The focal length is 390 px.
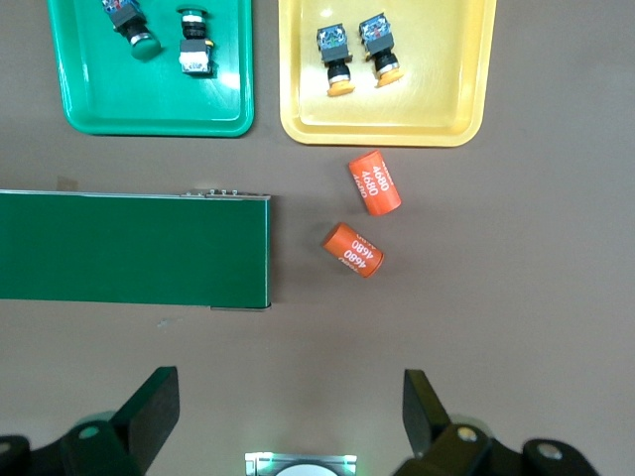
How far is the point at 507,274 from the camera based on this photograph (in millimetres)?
586

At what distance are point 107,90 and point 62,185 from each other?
0.514ft

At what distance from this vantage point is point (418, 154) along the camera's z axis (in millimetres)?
540

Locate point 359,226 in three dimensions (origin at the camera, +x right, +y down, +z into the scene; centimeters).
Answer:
(5.9, -1.9, 57.0)

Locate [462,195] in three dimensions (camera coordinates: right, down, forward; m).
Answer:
(0.207, -0.064, 0.555)

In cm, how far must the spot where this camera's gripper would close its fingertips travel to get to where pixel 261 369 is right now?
50.4

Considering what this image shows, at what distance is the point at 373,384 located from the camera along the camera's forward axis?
64.1 cm

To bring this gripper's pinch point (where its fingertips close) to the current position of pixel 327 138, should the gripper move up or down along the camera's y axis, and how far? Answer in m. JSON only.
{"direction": "up", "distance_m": 0.195}

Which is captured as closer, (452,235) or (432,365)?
(452,235)

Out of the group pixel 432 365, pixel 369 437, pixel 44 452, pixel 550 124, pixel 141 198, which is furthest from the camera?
pixel 369 437

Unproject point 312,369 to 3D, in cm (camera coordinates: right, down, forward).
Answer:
(-1.3, 21.5, 63.5)

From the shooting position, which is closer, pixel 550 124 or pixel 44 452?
pixel 44 452

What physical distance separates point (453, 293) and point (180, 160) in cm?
45.5

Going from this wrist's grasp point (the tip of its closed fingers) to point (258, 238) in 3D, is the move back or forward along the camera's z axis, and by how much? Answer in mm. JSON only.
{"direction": "forward", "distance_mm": 341}

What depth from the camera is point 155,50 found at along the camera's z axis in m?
0.495

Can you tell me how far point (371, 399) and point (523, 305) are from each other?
0.290 meters

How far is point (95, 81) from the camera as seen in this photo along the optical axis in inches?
20.42

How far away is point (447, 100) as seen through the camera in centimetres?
51.9

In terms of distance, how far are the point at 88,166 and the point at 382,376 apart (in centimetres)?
55.7

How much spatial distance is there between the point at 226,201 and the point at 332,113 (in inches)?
7.42

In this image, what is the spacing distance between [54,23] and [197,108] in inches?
7.75

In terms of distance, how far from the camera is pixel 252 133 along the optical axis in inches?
21.07

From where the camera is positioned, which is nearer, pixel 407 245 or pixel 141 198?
pixel 141 198

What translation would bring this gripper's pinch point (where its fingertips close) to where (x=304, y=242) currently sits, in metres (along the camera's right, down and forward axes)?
(-0.013, -0.056, 0.413)

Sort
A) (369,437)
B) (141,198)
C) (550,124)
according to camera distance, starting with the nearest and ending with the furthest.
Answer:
(141,198), (550,124), (369,437)

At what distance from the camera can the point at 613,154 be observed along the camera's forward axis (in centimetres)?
53.6

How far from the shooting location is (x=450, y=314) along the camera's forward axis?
1.987 feet
